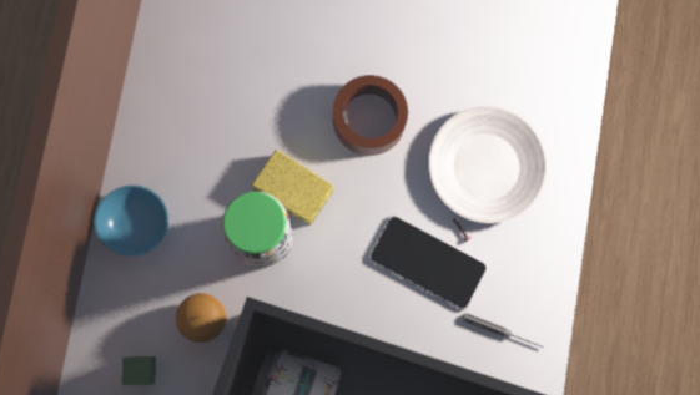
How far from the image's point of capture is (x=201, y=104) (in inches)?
55.04

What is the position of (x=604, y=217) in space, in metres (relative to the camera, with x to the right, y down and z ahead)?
(0.606, 0.047, 2.279)

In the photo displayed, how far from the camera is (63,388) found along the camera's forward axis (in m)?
1.327

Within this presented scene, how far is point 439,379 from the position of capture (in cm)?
133.6

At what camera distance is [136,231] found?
1.361m

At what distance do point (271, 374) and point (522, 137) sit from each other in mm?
488

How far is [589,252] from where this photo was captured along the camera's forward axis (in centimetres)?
226.4

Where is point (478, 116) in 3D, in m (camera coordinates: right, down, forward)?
(0.184, -0.116, 1.386)

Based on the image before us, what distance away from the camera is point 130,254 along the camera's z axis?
4.366ft

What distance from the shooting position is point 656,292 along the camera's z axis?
2252 mm

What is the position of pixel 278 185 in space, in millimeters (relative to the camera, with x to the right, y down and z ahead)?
(-97, -17, 1345)

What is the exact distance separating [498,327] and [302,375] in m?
0.286

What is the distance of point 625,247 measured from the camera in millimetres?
2268

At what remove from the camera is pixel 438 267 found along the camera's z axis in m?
1.357
